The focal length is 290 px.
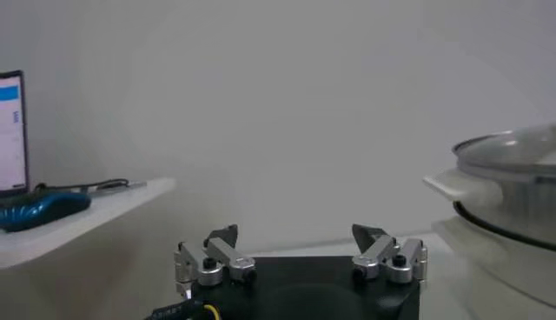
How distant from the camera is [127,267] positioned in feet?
2.371

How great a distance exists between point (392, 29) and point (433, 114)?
0.197 m

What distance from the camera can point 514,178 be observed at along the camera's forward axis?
25.2 centimetres

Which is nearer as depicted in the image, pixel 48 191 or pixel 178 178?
pixel 48 191

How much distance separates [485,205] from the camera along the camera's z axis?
0.947 ft

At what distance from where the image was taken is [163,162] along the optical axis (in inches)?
26.34

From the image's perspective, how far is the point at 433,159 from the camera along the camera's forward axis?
61.2 centimetres

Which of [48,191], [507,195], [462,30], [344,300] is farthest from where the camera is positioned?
[462,30]

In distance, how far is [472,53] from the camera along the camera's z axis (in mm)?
573

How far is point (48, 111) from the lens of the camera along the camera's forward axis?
26.67 inches

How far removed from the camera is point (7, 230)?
32.6cm

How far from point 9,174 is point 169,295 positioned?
43.5cm

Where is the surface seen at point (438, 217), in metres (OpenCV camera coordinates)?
(0.349, 0.122, 0.629)

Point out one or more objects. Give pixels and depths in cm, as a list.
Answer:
- cover (512,151): 39.7 cm

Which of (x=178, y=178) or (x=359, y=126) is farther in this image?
(x=178, y=178)

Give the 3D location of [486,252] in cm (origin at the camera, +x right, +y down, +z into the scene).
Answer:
(20.9, 9.1, 28.6)

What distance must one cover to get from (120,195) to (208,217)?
0.783ft

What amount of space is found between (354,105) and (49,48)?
2.327ft
